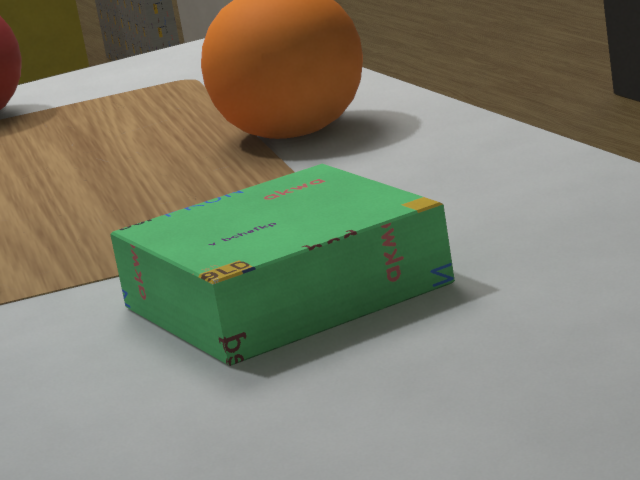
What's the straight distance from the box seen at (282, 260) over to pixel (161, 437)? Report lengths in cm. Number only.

7.4

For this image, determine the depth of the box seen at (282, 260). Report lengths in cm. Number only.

55.5

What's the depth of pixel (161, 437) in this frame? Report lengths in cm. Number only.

51.2

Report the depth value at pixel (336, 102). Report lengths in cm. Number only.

77.0

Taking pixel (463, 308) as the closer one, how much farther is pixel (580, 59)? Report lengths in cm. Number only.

297.4

